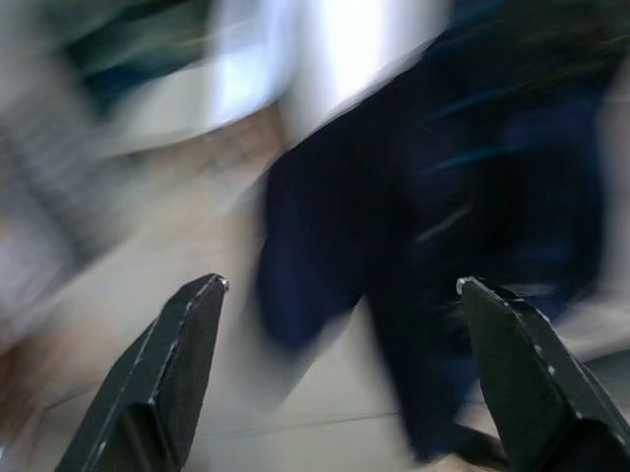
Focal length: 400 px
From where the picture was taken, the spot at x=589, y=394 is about 6.6 centimeters away.
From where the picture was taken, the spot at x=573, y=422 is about 6.4 centimeters away.
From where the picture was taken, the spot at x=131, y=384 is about 6.8 centimeters away.
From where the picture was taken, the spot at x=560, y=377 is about 6.9 centimeters away.
